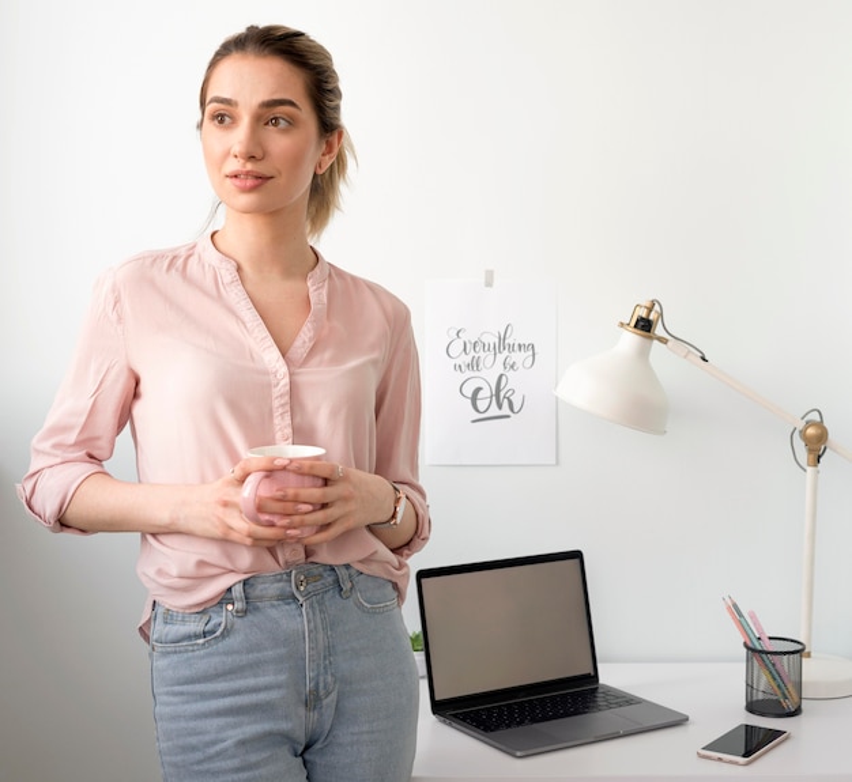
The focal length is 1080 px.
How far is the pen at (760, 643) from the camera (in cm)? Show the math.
Edge pixels: (729, 596), (795, 710)
True size parallel to the image plane: about 18.1 cm
Size in the image = sqrt((795 - 729)^2 + (710 - 596)^2) = 132 px
Distance from the camera = focal length * true size / size in the image = 1080 * 18.1 / 132 = 148.1 cm
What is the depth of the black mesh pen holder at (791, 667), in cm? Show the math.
Edge pixels: (773, 636), (773, 717)
True size parallel to the image plane: about 11.3 cm
Size in the image = 717 - 636 = 81 px
Distance from the camera = focal length * true size / size in the image = 1080 * 11.3 / 81 = 150.7 cm
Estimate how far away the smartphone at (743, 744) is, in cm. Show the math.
Edge pixels: (697, 754), (789, 734)
True size parallel to the image plane: about 12.0 cm
Size in the image = sqrt((789 - 697)^2 + (754 - 734)^2) = 94 px
Distance from the camera = focal length * true size / size in the image = 1080 * 12.0 / 94 = 137.9 cm
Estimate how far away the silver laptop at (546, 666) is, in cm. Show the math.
Edge pixels: (418, 571), (687, 721)
True size parallel to the image plane: about 44.2 cm
Size in the image = sqrt((687 - 418)^2 + (721 - 571)^2) = 308 px
Distance from the camera = focal length * true size / size in the image = 1080 * 44.2 / 308 = 155.0 cm
